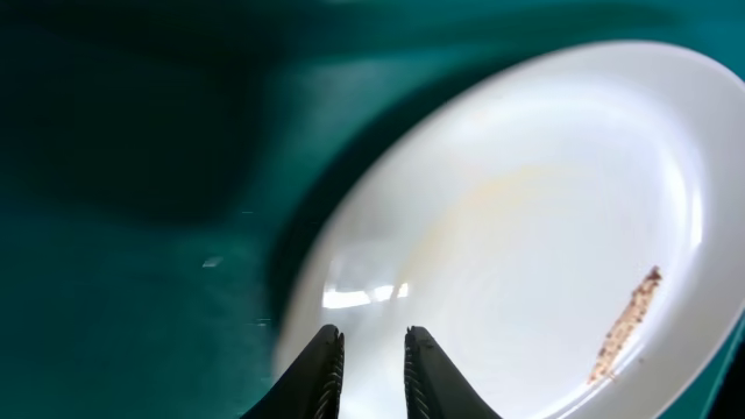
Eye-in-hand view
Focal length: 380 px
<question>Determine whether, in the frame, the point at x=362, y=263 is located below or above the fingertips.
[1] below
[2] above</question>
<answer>2</answer>
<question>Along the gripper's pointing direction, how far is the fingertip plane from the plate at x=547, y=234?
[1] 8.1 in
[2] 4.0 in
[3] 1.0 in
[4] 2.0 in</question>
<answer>4</answer>
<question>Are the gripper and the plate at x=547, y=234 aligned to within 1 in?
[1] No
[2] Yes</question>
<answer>1</answer>
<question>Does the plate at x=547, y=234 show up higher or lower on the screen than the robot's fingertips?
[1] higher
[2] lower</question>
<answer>1</answer>
